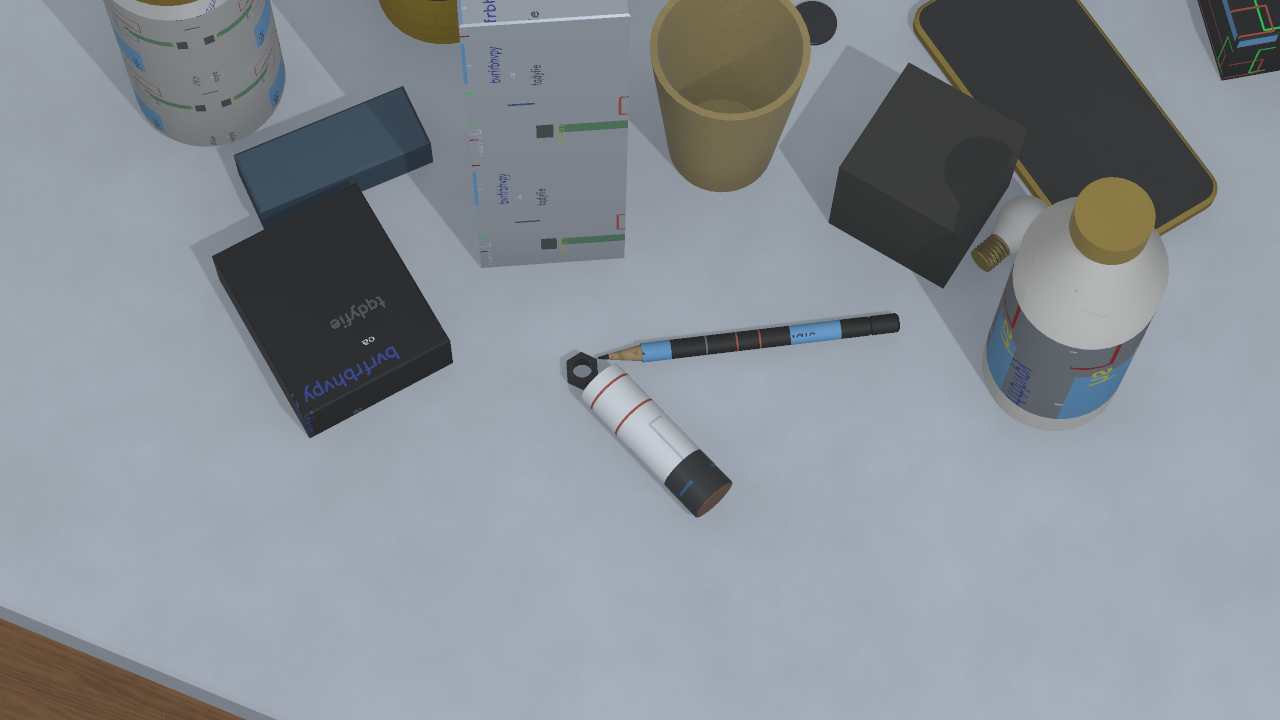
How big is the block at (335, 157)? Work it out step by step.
True size ≈ 7.8 cm
Edge pixels: (248, 193), (420, 123)
Size in the image = sqrt((420 - 248)^2 + (193 - 123)^2) = 186 px
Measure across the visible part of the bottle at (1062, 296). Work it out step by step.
True size ≈ 5.6 cm
Edge pixels: (1009, 277), (1146, 328)
Size in the image = sqrt((1146 - 1009)^2 + (328 - 277)^2) = 146 px
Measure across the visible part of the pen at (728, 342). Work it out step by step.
True size ≈ 12.7 cm
Edge pixels: (598, 358), (899, 322)
Size in the image = sqrt((899 - 598)^2 + (358 - 322)^2) = 303 px
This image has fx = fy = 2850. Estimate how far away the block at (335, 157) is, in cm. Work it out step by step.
Depth = focal length * true size / size in the image = 2850 * 7.8 / 186 = 119.5 cm
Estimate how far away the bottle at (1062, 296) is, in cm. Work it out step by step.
Depth = focal length * true size / size in the image = 2850 * 5.6 / 146 = 109.3 cm
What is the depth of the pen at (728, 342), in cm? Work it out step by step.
Depth = focal length * true size / size in the image = 2850 * 12.7 / 303 = 119.5 cm
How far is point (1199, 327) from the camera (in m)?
1.21
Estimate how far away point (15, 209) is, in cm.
121.7
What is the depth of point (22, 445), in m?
1.18
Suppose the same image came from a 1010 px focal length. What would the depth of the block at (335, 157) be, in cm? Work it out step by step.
Depth = focal length * true size / size in the image = 1010 * 7.8 / 186 = 42.4 cm
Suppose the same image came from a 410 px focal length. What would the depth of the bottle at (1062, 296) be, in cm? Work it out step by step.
Depth = focal length * true size / size in the image = 410 * 5.6 / 146 = 15.7 cm
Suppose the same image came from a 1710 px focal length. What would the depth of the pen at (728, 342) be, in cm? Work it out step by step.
Depth = focal length * true size / size in the image = 1710 * 12.7 / 303 = 71.7 cm
